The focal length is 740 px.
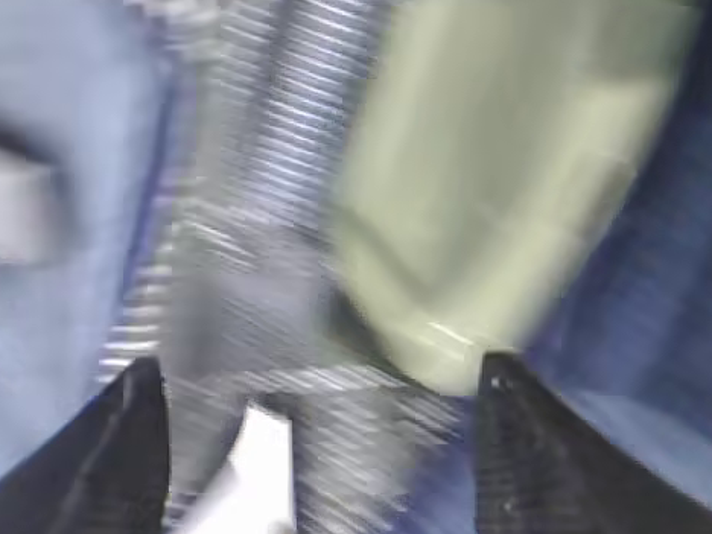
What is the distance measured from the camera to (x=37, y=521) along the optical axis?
0.073 m

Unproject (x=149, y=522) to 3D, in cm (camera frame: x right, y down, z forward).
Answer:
(-3.0, 3.7, 10.8)

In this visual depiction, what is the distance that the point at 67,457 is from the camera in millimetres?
85

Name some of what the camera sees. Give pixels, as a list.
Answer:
- lunch box lid (516, 154)

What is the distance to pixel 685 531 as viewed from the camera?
7.4cm

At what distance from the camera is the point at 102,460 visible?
8.7cm

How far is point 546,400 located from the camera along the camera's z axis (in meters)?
0.101

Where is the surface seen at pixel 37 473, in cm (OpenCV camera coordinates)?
(-3.5, 2.3, 8.2)

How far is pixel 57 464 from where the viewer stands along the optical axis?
8.4cm

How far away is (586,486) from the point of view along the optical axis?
82mm

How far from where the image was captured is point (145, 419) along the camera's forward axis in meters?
0.103
